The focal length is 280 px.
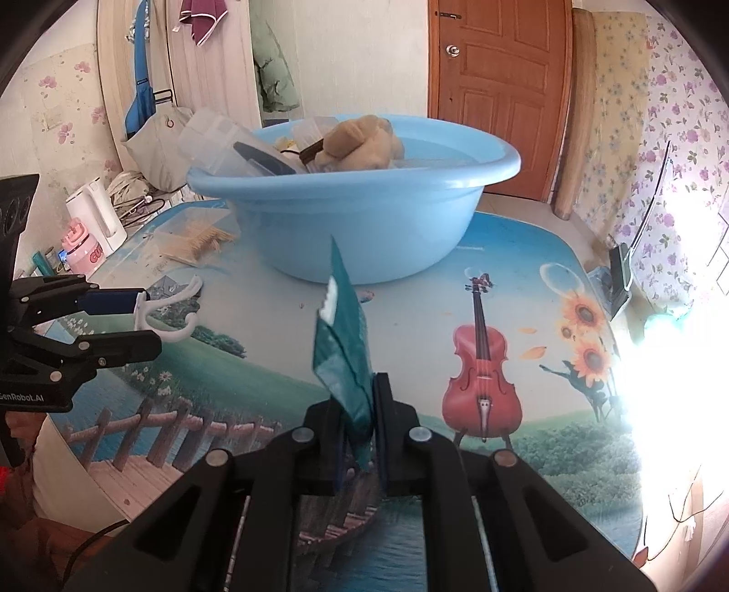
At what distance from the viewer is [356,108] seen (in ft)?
4.043

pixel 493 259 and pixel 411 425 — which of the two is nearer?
pixel 411 425

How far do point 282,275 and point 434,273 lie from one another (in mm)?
116

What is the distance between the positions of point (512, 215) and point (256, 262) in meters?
1.542

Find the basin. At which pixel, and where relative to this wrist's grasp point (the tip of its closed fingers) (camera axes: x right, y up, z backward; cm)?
(365, 228), offset (0.1, 7.7, -0.9)

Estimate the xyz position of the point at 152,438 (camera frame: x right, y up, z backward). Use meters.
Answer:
(-0.119, -0.075, -0.114)

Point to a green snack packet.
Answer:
(344,351)

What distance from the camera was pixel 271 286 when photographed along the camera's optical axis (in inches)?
7.89

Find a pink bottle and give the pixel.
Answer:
(82, 248)

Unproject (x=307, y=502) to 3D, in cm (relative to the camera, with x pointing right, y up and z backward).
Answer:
(-2.3, -8.6, -10.0)

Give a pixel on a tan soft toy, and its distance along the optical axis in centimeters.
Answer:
[360,141], 15.1 centimeters

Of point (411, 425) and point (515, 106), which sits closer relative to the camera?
point (411, 425)

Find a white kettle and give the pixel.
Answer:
(96,216)

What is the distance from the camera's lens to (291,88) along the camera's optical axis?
924 millimetres

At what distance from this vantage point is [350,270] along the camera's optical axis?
0.554 ft

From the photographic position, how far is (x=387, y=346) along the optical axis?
16.0cm

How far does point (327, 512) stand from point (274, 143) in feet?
1.012

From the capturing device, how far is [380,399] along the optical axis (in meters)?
0.096

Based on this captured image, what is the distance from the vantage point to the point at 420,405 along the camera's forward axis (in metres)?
0.133

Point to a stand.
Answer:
[620, 276]

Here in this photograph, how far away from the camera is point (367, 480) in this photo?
0.352 ft

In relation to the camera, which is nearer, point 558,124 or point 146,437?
point 146,437

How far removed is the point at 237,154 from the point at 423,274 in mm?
150
